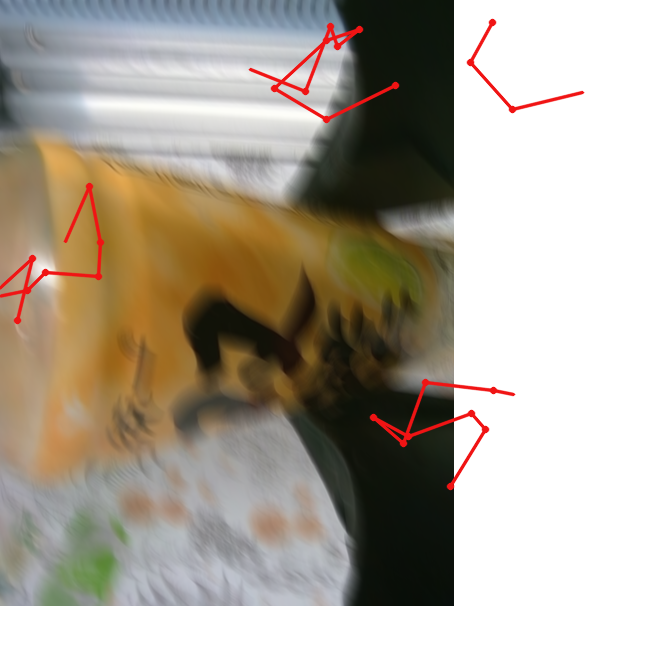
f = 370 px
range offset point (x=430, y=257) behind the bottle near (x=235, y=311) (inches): 1.8
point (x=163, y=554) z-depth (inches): 16.4
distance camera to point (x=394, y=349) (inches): 3.7
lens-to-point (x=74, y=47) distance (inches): 12.4
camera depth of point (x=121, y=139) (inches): 12.9
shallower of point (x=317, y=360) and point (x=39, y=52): point (x=317, y=360)
